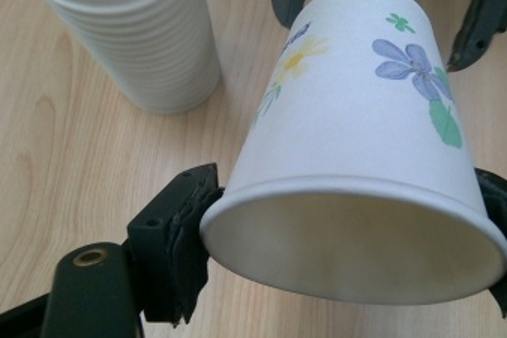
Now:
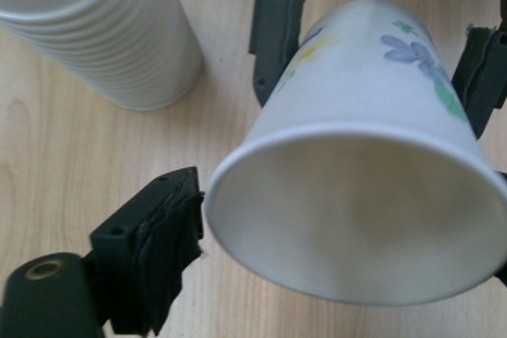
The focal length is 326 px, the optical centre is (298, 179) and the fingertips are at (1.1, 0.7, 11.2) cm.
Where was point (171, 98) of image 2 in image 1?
[191, 103]
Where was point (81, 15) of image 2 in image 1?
[137, 13]
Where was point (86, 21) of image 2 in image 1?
[138, 18]
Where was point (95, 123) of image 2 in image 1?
[116, 122]
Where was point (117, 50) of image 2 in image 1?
[156, 49]
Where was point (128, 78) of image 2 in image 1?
[158, 78]
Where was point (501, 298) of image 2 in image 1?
[491, 305]
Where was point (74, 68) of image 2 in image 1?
[111, 62]
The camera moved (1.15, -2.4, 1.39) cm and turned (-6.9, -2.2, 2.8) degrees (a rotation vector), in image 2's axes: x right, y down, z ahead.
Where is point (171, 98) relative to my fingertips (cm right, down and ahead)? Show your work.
Same point in image 1: (191, 103)
Lens distortion: small
Without the rotation = (191, 103) rotated by (6.9, 2.2, -2.8) degrees = (197, 67)
Parallax in y = 67 - 98 = -31 px
Pixels from centre = 67 - 179 = -112 px
Depth = (focal length * move down - pixels from centre * move ahead) / parallax = (326 * (-2.4) - (-112) * 1.39) / (-31) = (-782.4 - (-155.68)) / (-31) = -626.72 / (-31) = 20.2 cm
Right of the camera = (x - centre x) * depth / focal length = (171 - 298) * 20.2 / 326 = -7.9 cm
Down from the camera = (y - centre y) * depth / focal length = (98 - 179) * 20.2 / 326 = -5.0 cm
From the fingertips = (right, down, depth) - fingertips = (-7.9, -5.0, 20.2) - (1.1, 0.7, 11.2) = (-9.0, -5.7, 9.0) cm
If I closed now, would that point be between the fingertips? no
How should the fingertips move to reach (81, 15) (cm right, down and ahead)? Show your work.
Same point in image 1: (137, 13)
Lens distortion: small
Without the rotation = (137, 13) rotated by (6.9, 2.2, -2.8) degrees = (132, -28)
Parallax in x = 132 - 81 = 51 px
Pixels from centre = 132 - 298 = -166 px
Depth = (focal length * move right - pixels from centre * move ahead) / parallax = (326 * 1.15 - (-166) * 1.39) / 51 = (374.9 - (-230.74)) / 51 = 605.64 / 51 = 11.9 cm
Right of the camera = (x - centre x) * depth / focal length = (81 - 298) * 11.9 / 326 = -7.9 cm
Down from the camera = (y - centre y) * depth / focal length = (15 - 179) * 11.9 / 326 = -6.0 cm
From the fingertips = (right, down, depth) - fingertips = (-7.9, -6.0, 11.9) - (1.1, 0.7, 11.2) = (-9.0, -6.7, 0.7) cm
If I closed now, would that point be between the fingertips? no
